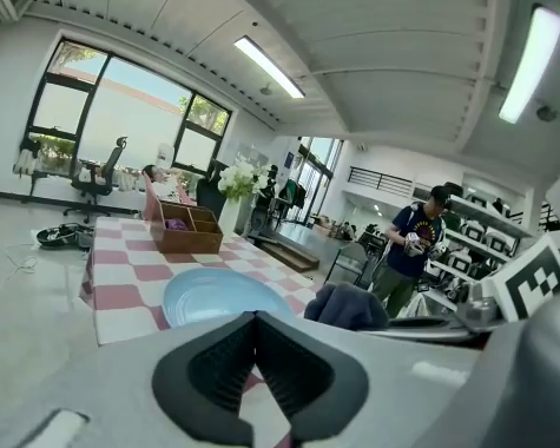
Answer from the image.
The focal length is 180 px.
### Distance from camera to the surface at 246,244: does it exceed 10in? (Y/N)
Y

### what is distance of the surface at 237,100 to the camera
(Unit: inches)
124.6in

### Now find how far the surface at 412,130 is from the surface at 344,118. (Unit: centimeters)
116.5cm

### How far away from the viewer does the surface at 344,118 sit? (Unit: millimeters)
2843mm

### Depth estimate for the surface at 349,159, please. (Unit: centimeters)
545.7cm

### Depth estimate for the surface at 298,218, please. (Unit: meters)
5.789m

